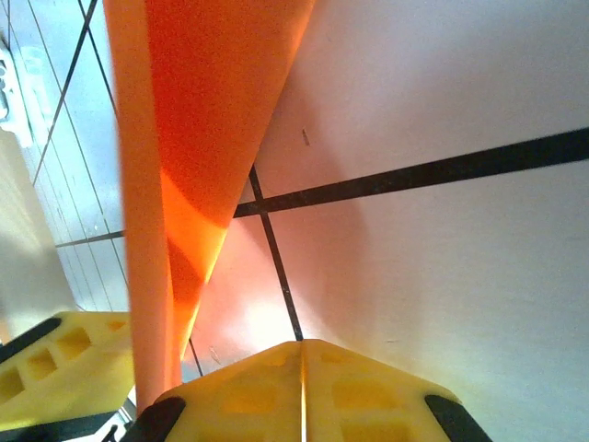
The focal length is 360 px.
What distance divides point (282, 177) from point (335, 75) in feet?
0.098

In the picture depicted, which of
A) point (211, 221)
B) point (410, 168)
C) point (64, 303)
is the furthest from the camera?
point (64, 303)

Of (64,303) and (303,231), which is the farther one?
(64,303)

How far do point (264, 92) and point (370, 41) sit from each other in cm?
2.9

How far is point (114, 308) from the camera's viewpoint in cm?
33.5

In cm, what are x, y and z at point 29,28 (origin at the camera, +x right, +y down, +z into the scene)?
(-19.0, -14.1, 25.9)

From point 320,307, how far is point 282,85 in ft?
0.183

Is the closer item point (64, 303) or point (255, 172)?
point (255, 172)

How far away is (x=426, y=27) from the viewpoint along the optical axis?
0.055 meters

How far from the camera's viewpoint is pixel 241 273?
0.407 ft

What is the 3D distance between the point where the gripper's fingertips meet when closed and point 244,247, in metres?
0.040

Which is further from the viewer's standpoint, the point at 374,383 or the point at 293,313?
the point at 293,313

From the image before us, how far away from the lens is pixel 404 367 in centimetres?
8.0

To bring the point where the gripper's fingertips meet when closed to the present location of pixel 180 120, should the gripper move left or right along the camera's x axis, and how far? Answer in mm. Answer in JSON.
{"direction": "left", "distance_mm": 31}

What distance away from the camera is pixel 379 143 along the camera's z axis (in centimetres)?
6.8

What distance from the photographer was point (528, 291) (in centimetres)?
5.5

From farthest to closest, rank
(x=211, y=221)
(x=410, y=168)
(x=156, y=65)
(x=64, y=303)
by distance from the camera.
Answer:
(x=64, y=303), (x=211, y=221), (x=156, y=65), (x=410, y=168)

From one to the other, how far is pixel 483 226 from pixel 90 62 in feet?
0.650

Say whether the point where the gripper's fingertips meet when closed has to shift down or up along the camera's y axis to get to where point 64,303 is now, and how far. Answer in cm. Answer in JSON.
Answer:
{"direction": "down", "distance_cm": 10.3}

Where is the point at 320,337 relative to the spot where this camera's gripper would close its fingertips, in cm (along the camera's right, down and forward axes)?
(0.5, -0.4, 0.7)

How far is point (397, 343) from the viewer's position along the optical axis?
79 millimetres

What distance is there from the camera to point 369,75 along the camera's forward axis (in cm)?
6.5

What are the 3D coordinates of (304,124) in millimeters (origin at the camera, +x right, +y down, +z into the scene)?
(2, -22, 81)

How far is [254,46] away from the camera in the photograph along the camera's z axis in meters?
0.078

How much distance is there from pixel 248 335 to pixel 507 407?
9.0 cm

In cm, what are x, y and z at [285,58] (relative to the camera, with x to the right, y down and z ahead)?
(-0.2, -3.5, 7.7)
